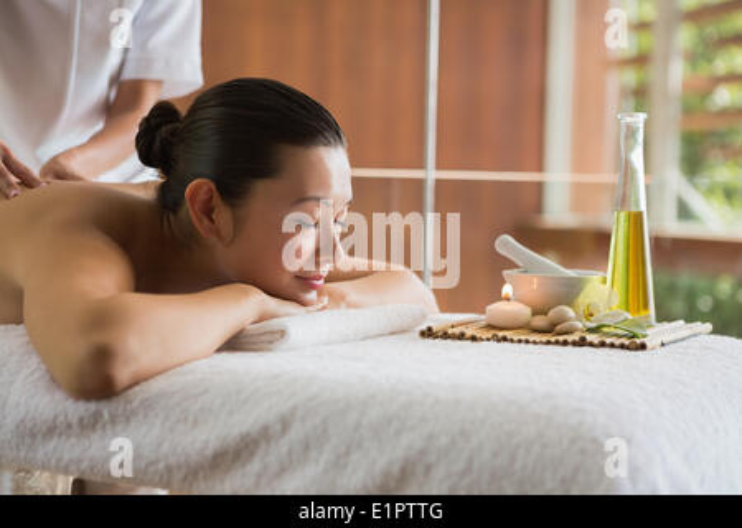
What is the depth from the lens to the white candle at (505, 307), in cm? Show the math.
Opposite edges: (484, 310), (531, 310)
Actual size across the view ≈ 6.4 cm
Size in the image = 531 - 484 = 47 px
Focal length ≈ 900 px
Distance = focal length * actual size / size in the image = 900 * 6.4 / 47 = 122.6 cm
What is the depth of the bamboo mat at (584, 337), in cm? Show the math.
Opposite edges: (418, 331), (708, 333)
Actual size across the view ≈ 37.0 cm
Size in the image = sqrt((708 - 418)^2 + (333 - 331)^2) = 290 px
Distance = focal length * actual size / size in the image = 900 * 37.0 / 290 = 114.8 cm
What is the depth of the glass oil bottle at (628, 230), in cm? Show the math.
Opposite edges: (621, 113), (632, 316)
Actual size across the view ≈ 27.9 cm
Size in the image = sqrt((632 - 621)^2 + (316 - 113)^2) = 203 px
Distance = focal length * actual size / size in the image = 900 * 27.9 / 203 = 123.7 cm
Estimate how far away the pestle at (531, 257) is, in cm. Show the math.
Opposite edges: (500, 235), (572, 276)
Actual size across the view ≈ 12.1 cm
Size in the image = sqrt((572 - 500)^2 + (276 - 235)^2) = 83 px
Distance = focal length * actual size / size in the image = 900 * 12.1 / 83 = 131.2 cm
